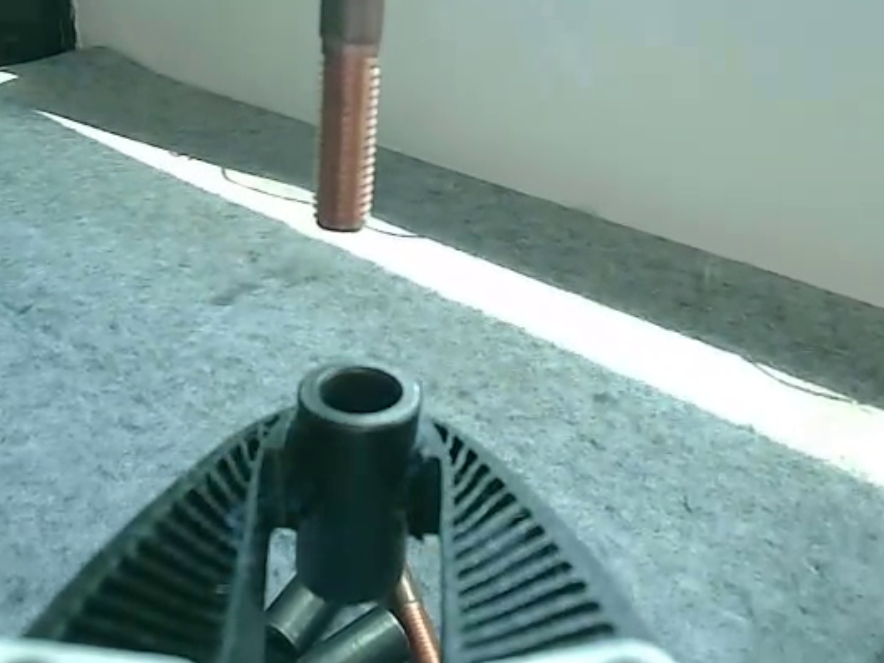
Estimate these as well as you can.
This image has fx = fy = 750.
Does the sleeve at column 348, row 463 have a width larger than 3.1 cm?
no
